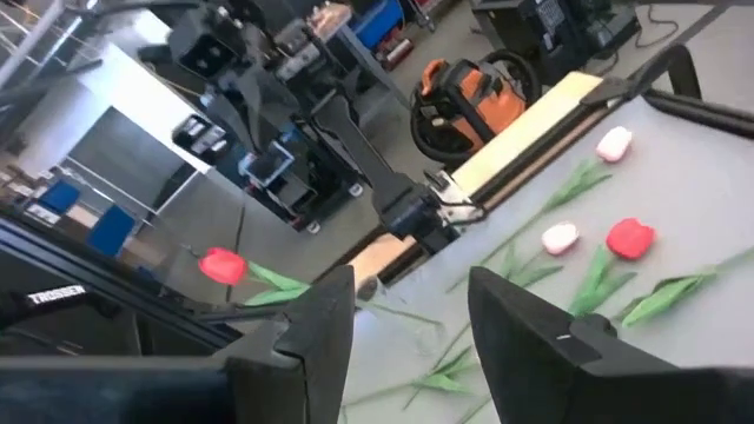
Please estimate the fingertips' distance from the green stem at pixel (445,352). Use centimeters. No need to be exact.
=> Measured at the fingertips, my distance to the green stem at pixel (445,352) is 45 cm.
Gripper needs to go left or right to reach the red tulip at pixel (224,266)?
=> From the hand's current position, the red tulip at pixel (224,266) is to the left.
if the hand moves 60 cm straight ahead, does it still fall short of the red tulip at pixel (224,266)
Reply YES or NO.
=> NO
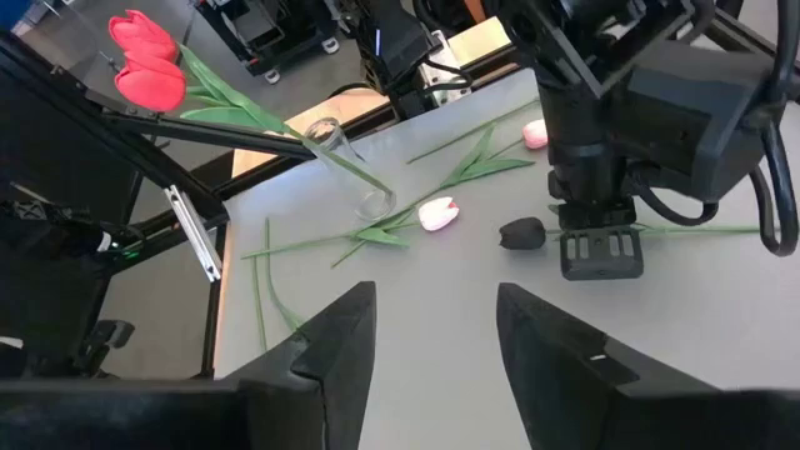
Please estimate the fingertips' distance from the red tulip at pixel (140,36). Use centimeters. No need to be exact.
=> Measured at the fingertips, my distance to the red tulip at pixel (140,36) is 35 cm.
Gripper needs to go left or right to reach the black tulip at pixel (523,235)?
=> From the hand's current position, the black tulip at pixel (523,235) is to the right.
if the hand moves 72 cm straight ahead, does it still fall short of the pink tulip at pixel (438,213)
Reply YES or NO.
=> NO
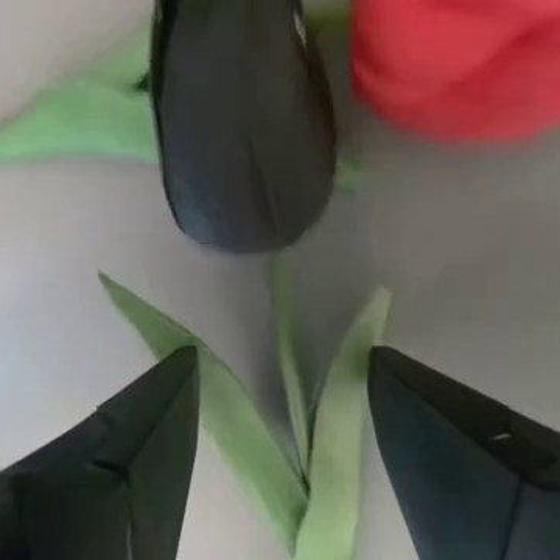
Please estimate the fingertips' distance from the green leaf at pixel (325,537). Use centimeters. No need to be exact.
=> Measured at the fingertips, my distance to the green leaf at pixel (325,537) is 5 cm.
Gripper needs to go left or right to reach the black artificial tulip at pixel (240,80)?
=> From the hand's current position, the black artificial tulip at pixel (240,80) is to the left.
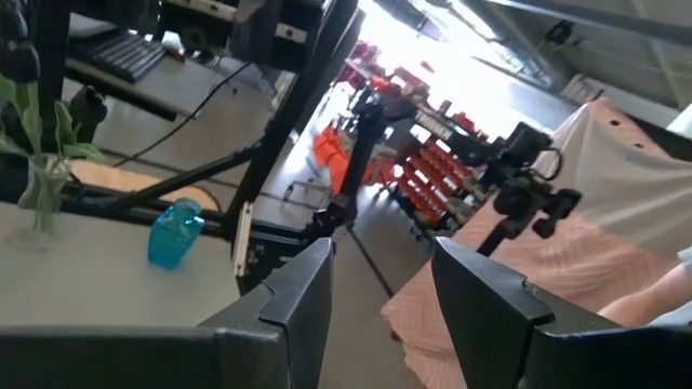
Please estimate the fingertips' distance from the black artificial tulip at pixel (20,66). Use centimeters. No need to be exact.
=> Measured at the fingertips, my distance to the black artificial tulip at pixel (20,66) is 44 cm.
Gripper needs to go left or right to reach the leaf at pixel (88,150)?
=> From the hand's current position, the leaf at pixel (88,150) is to the left.
